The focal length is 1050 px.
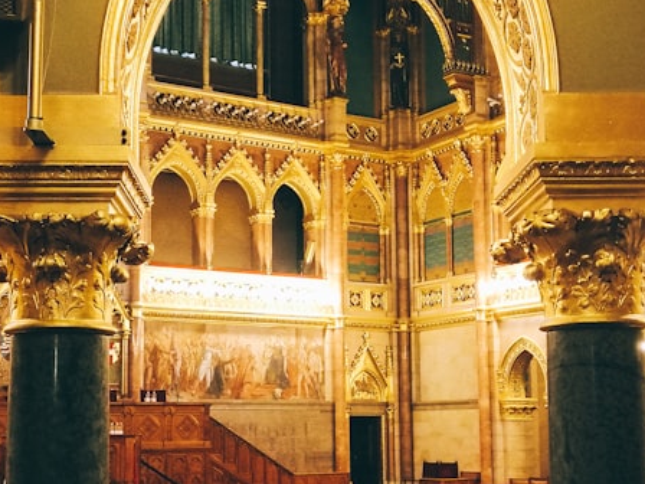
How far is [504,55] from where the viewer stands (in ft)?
17.7

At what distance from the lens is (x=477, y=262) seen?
20.2 metres

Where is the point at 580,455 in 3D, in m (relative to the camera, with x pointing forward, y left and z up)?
(4.31, -1.07, -0.88)

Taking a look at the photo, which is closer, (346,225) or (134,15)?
(134,15)

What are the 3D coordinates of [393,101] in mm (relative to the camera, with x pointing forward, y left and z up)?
(22100, -1480, 2911)

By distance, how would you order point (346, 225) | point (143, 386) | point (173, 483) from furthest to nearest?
point (346, 225) > point (143, 386) > point (173, 483)

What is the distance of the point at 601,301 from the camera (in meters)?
4.46

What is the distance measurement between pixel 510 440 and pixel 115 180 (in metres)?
16.3

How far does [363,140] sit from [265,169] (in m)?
2.40

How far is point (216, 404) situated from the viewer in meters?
19.1

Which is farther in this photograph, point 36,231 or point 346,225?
point 346,225

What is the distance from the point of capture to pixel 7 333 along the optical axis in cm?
444

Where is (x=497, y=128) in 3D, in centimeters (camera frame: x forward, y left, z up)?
(2008, -331, 212)

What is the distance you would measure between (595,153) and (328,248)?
646 inches

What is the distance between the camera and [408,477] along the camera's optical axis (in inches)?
831

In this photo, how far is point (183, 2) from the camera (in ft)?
67.7

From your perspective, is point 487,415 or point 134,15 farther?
point 487,415

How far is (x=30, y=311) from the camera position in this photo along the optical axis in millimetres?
4341

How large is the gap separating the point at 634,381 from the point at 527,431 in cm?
1573

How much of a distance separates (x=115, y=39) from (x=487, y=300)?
52.4 feet

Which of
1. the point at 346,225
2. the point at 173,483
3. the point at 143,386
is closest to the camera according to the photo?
the point at 173,483

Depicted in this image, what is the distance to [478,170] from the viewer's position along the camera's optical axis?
66.0 ft

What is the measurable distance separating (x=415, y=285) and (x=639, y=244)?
17.2m
